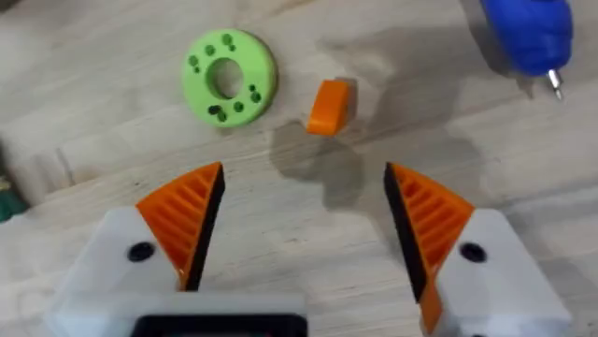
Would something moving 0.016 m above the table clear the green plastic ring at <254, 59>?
No.
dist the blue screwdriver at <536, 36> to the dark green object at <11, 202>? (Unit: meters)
0.542
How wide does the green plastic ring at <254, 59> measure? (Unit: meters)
0.090
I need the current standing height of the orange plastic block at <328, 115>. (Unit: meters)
0.090
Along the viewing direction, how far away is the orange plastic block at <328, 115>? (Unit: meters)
0.236
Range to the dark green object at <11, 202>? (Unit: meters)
0.395
